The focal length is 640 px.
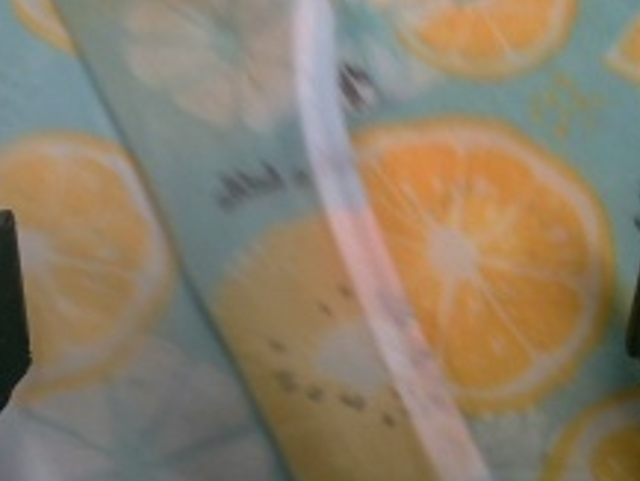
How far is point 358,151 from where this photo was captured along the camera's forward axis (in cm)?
11.9

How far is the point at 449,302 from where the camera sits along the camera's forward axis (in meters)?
0.110

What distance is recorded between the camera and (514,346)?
108mm

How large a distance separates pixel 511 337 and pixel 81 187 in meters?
0.083

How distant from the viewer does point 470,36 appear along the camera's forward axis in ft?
0.413

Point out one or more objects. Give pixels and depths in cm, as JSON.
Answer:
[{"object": "white strap", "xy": [381, 272], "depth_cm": 11.2}]

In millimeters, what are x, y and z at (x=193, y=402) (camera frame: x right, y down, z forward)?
(-22, 27, 109)

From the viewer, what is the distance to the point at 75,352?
11.0cm

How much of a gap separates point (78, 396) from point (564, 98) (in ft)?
0.334

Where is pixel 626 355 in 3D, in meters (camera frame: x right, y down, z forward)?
(0.049, 0.018, 0.108)

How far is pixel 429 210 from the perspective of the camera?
4.52 inches

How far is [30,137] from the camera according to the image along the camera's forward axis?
0.126 meters

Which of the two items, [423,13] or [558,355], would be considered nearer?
[558,355]

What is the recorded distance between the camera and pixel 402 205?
4.54 inches

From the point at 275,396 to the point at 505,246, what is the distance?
47 mm

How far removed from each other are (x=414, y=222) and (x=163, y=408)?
0.175ft

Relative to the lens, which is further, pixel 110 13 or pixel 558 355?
pixel 110 13
